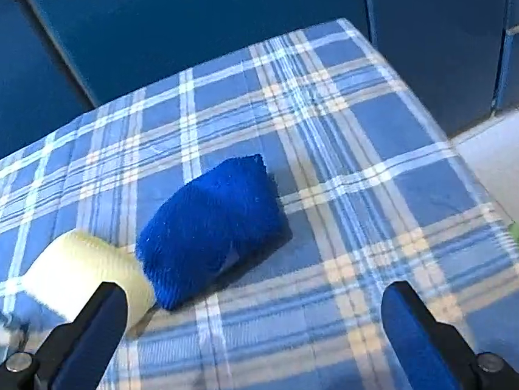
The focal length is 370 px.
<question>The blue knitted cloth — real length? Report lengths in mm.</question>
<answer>77 mm.</answer>
